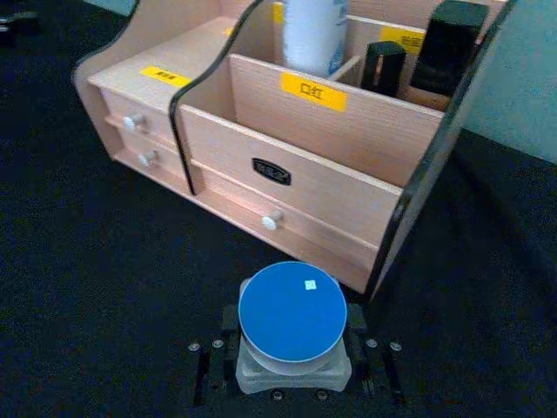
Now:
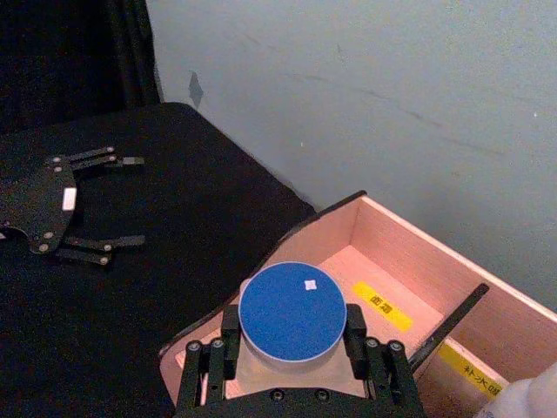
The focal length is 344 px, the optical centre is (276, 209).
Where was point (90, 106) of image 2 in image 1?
out of view
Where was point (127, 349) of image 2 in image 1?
[57, 142]
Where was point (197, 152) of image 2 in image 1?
[87, 25]
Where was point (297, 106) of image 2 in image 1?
out of view
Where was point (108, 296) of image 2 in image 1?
[28, 120]
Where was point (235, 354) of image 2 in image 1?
on the gripper
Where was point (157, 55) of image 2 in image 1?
out of view
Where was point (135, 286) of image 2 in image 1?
[52, 111]
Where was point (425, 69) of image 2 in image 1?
out of view
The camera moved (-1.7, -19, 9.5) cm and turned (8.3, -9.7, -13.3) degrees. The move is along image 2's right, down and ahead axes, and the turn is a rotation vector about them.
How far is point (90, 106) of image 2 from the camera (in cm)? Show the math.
Match in image 1: out of view, so can't triangulate
Estimated depth ≈ 79.7 cm
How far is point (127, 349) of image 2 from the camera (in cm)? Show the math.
Match in image 1: (57, 142)
Lens distortion: small
Without the rotation = (57, 142) rotated by (-8.3, 9.7, 13.3) degrees = (148, 159)
Disparity in y = 159 − 349 = -190 px
Pixels from centre = 159 − 209 = -50 px
Depth = (focal length × move down − pixels from centre × move ahead) ÷ disparity = (344 × (-19) − (-50) × 9.5) ÷ (-190) = (-6536 − (-475)) ÷ (-190) = -6061 ÷ (-190) = 31.9 cm
